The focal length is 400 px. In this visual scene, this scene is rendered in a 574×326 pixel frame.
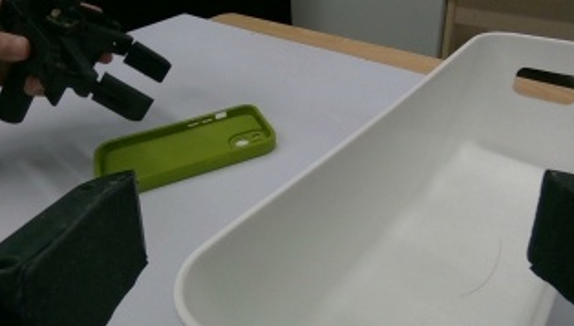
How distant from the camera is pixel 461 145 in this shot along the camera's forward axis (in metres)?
0.31

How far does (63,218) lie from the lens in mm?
68

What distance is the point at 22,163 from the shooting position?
369 mm

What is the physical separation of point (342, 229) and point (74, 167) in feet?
0.88

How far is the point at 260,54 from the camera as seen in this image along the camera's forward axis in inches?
21.16

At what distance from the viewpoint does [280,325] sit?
189 mm

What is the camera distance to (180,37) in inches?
24.63

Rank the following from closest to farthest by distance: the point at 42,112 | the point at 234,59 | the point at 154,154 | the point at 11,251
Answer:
the point at 11,251
the point at 154,154
the point at 42,112
the point at 234,59

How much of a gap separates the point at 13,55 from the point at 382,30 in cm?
150.4

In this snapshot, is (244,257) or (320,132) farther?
(320,132)

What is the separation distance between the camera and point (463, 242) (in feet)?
0.80

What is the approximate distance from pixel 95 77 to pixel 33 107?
0.23 meters

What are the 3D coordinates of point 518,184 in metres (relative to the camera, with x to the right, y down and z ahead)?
(0.167, 0.015, 0.280)

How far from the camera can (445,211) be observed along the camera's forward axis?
10.42 inches

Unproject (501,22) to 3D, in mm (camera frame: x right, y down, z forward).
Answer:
(731, -476, 1315)

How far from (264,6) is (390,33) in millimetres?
517

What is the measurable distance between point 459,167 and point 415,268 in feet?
0.35

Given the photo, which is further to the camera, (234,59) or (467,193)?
(234,59)

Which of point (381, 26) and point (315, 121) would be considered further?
point (381, 26)

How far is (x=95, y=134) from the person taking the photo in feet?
1.32

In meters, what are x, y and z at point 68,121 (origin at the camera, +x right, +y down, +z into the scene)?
(-0.233, -0.044, 0.430)

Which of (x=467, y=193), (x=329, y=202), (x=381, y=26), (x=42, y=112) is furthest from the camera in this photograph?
(x=381, y=26)

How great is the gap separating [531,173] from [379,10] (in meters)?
1.43
